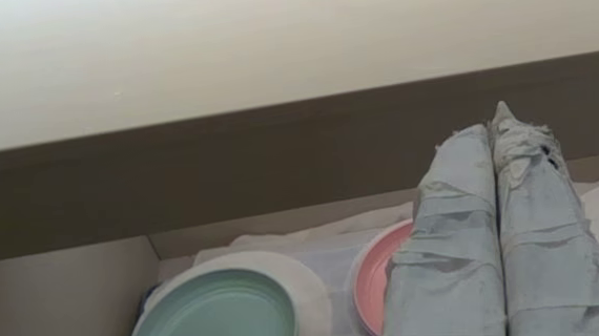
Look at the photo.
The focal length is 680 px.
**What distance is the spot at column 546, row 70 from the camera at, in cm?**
40.2 centimeters.

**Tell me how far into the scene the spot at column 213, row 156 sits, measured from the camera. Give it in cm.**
Close to 44.7 centimeters.

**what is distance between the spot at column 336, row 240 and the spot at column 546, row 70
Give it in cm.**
They're about 52.7 centimeters apart.

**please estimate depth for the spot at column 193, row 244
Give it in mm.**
The depth is 1004 millimeters.

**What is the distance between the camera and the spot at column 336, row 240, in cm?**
Roughly 89.5 centimeters from the viewpoint.

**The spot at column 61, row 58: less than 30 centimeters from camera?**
No

